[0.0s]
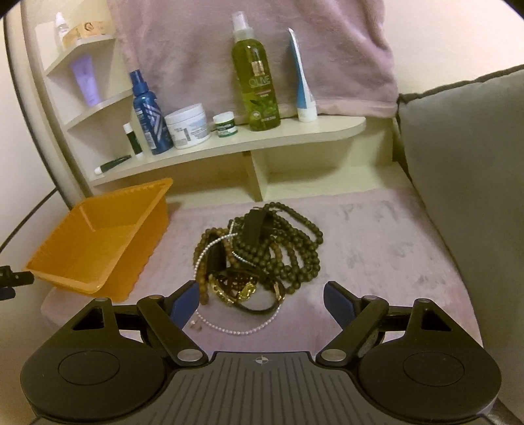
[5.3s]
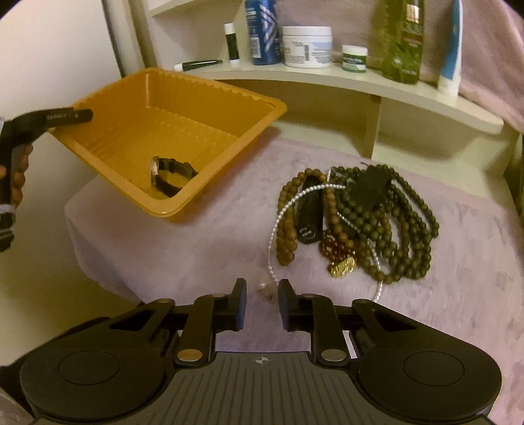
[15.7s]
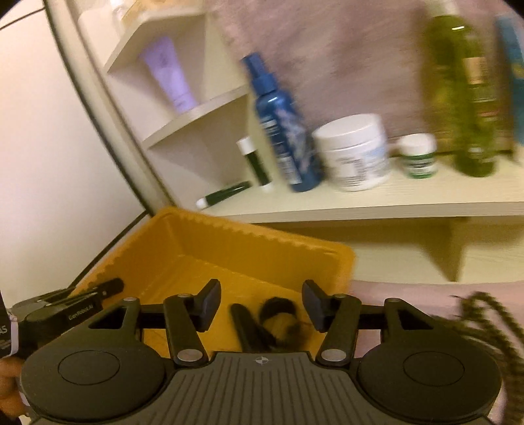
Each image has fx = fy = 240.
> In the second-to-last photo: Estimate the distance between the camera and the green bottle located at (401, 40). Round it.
As far as I can tell, the green bottle located at (401, 40) is 17 cm from the camera.
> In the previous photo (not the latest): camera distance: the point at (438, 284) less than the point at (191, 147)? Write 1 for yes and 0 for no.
1
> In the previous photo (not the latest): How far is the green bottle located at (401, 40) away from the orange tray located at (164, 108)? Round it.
The 3D distance between the green bottle located at (401, 40) and the orange tray located at (164, 108) comes to 36 cm.
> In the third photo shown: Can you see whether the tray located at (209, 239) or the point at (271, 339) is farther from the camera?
Given the tray located at (209, 239) and the point at (271, 339), the farther one from the lens is the tray located at (209, 239).
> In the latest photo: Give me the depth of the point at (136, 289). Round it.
The estimated depth of the point at (136, 289) from the camera is 30 cm.
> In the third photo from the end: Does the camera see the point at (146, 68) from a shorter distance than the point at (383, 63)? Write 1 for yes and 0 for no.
0
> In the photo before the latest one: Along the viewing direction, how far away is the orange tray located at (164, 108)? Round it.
Along the camera's viewing axis, the orange tray located at (164, 108) is 36 cm out.
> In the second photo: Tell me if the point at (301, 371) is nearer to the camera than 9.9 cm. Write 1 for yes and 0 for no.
1
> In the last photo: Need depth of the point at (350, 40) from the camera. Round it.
The point at (350, 40) appears at a camera distance of 17 cm.
